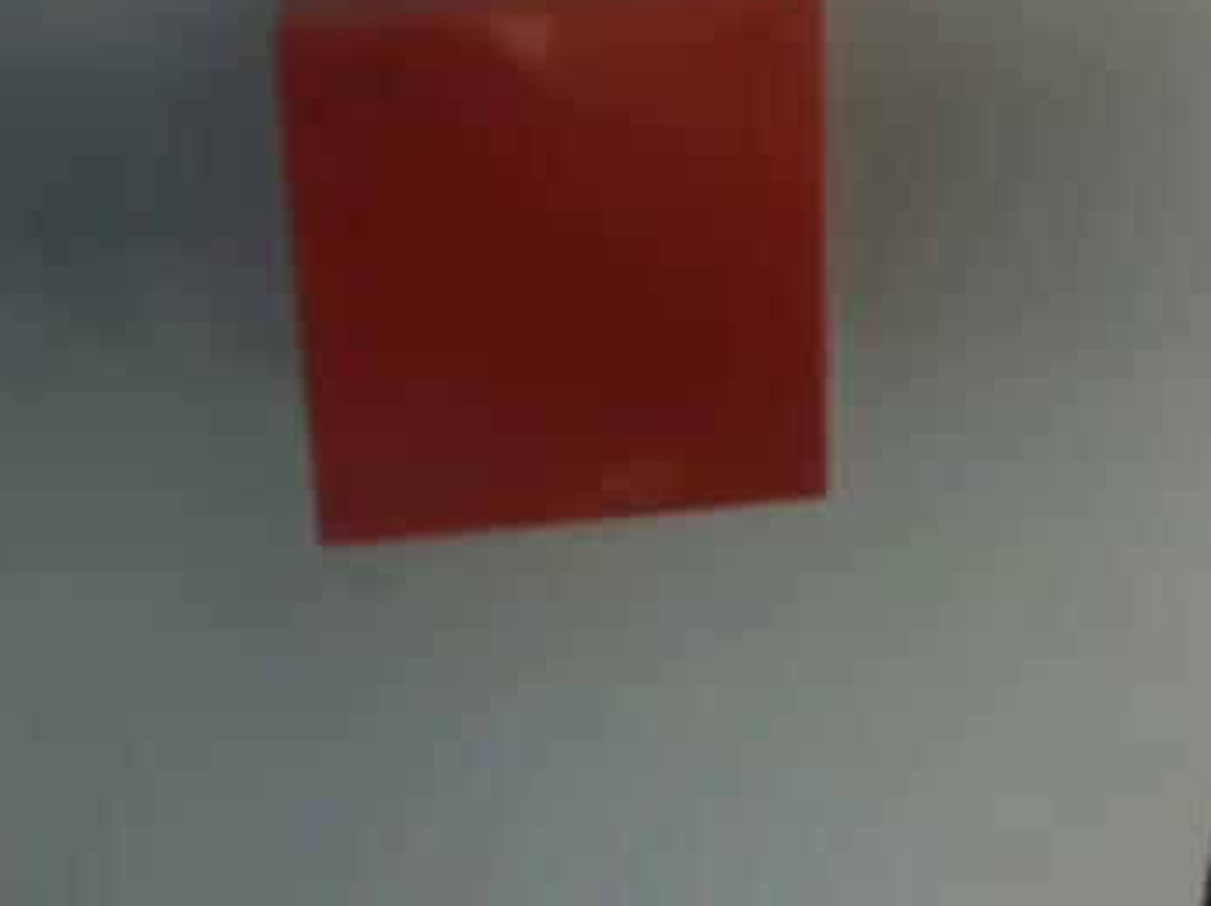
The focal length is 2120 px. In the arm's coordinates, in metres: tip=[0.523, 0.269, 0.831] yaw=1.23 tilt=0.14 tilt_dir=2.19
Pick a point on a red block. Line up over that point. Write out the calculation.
Red block: at (554, 148)
Where the gripper would land: (499, 546)
Gap right in the picture ≈ 0.005 m
Gap up in the picture ≈ 0.031 m
Picture right, in the arm's axes = (cos(yaw), sin(yaw)) = (cos(1.23), sin(1.23)) = (0.334, 0.942)
Picture up, in the arm's axes = (-sin(yaw), cos(yaw)) = (-0.942, 0.334)
Move = gap right × picture right + gap up × picture up = 0.005 × (0.334, 0.942) + 0.031 × (-0.942, 0.334) = (-0.028, 0.015) m
Goal = tip + move = (0.523, 0.269) + (-0.028, 0.015) = (0.495, 0.284) m
Length of the move = √((-0.028)² + 0.015²) = 0.032 m
Lined up before the move (within 0.02 m)? 0.032 ≥ 0.02, so no
